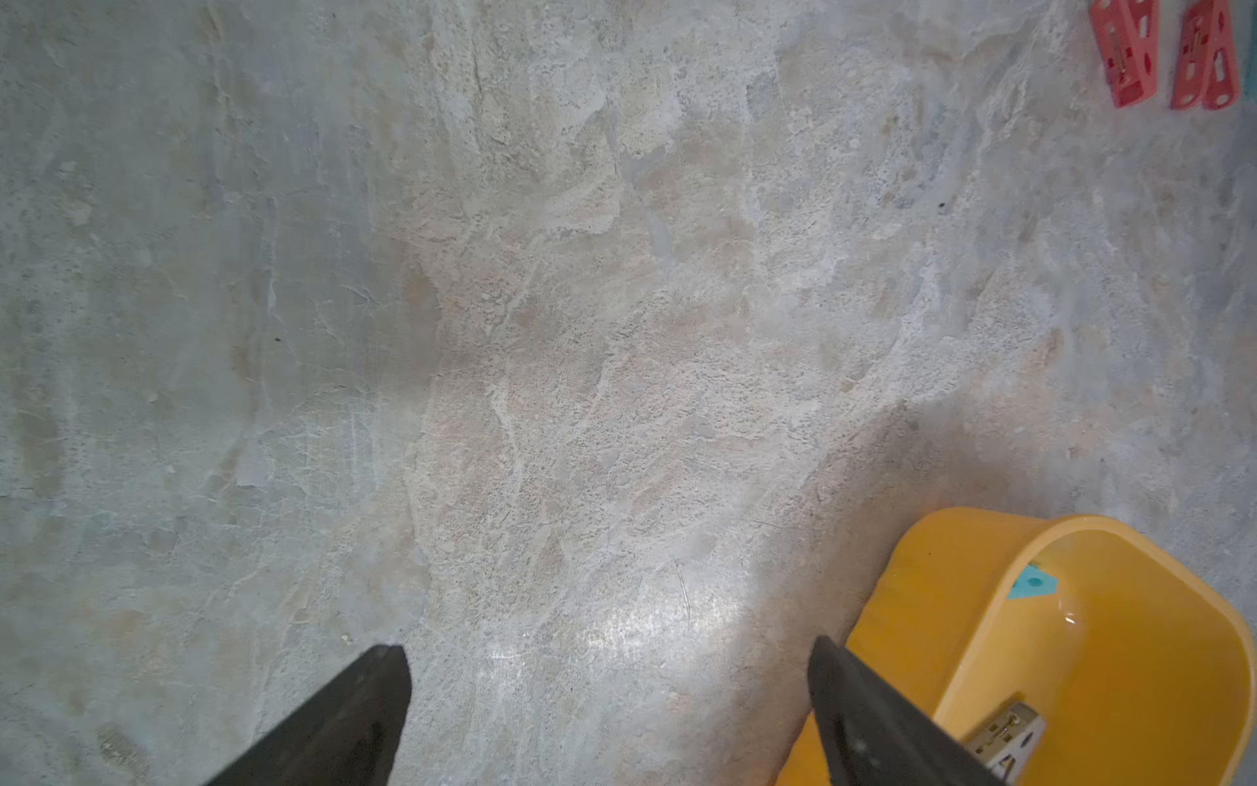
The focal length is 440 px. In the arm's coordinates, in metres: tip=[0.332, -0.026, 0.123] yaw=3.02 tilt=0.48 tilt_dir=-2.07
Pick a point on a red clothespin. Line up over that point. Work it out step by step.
Red clothespin: pixel (1136, 28)
Where the gripper would land: (570, 515)
Error right in the image ≈ 0.300 m
Error up in the image ≈ 0.232 m
Image right, in the arm's axes = (cos(yaw), sin(yaw)) = (cos(3.02), sin(3.02)) = (-0.993, 0.121)
Image up, in the arm's axes = (-sin(yaw), cos(yaw)) = (-0.121, -0.993)
Move = error right * image right + error up * image up = 0.300 * (-0.993, 0.121) + 0.232 * (-0.121, -0.993) = (-0.326, -0.194) m
New position = tip + move = (0.332, -0.026) + (-0.326, -0.194) = (0.006, -0.220) m
Distance to move = sqrt((-0.326)^2 + (-0.194)^2) = 0.379 m
Lined up before the move (within 0.02 m)? 0.379 >= 0.02, so no
